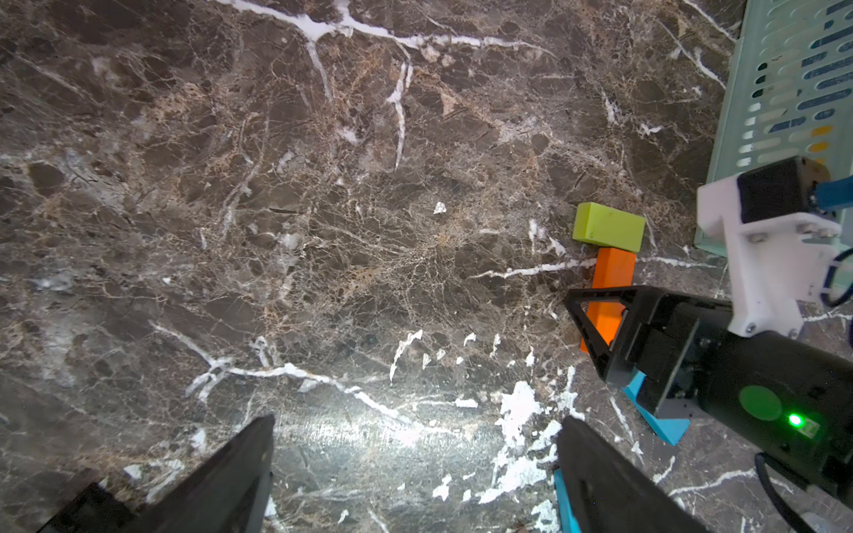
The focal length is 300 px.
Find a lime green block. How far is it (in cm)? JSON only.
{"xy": [605, 226], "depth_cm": 25.5}
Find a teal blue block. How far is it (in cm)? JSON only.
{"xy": [671, 430], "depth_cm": 28.9}
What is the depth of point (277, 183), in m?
0.201
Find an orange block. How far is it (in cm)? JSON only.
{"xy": [614, 265], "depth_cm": 26.0}
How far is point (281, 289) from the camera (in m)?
0.206
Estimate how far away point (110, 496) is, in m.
0.188
